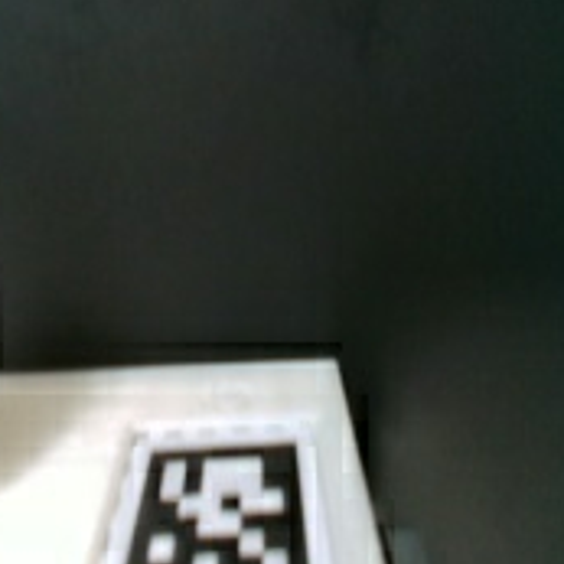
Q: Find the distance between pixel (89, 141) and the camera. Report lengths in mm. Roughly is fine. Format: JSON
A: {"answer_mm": 86}
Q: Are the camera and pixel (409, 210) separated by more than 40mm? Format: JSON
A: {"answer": true}
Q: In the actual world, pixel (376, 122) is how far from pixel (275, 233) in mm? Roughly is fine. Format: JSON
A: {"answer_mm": 20}
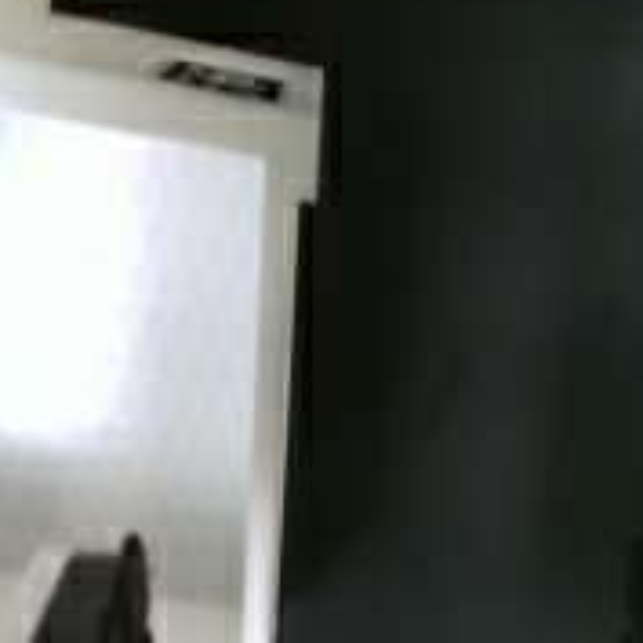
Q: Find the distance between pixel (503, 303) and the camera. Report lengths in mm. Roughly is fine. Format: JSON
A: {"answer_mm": 140}
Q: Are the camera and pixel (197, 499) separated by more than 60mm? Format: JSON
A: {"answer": true}
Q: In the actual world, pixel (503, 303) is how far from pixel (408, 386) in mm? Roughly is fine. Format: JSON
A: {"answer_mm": 26}
